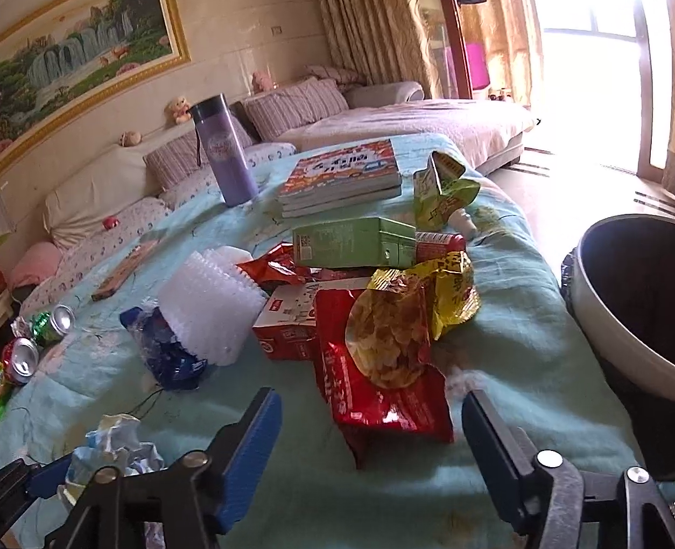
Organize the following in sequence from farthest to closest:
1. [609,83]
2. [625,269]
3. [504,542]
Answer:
[609,83]
[625,269]
[504,542]

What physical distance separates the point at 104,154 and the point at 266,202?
2030 mm

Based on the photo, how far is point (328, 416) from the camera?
0.17 meters

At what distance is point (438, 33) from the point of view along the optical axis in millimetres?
2032

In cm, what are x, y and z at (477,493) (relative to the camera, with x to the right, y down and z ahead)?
(5.8, 9.2, 10.9)

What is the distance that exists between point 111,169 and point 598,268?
7.820ft

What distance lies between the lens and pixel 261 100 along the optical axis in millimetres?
2083

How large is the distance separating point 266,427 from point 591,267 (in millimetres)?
257

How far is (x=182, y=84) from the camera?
1.99 metres

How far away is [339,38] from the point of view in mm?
2404

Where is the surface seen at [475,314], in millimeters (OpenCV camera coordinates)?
(86, 24, 195)

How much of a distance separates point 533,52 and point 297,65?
2.28m

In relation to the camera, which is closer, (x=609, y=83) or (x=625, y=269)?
(x=625, y=269)

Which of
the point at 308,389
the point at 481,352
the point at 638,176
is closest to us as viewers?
the point at 481,352

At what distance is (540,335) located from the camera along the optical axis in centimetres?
16.3

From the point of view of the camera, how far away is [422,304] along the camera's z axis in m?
0.15

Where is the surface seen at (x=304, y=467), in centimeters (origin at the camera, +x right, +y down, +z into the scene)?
(-1.9, 9.6, 14.7)

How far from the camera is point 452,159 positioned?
354mm

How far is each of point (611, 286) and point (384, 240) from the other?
0.698ft

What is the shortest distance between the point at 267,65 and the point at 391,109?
1.29m

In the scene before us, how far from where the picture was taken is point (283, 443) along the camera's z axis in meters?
0.16

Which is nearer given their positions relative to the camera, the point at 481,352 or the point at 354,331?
the point at 354,331

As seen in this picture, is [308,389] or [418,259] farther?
[418,259]
